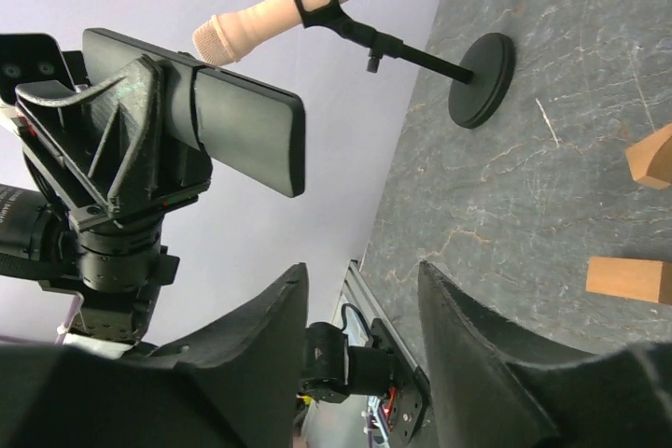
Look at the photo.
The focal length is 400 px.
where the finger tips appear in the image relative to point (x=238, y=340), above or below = Above
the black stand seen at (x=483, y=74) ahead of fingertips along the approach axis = 35.2 cm
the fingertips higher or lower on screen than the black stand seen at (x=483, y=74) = Lower
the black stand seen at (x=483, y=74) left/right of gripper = Right
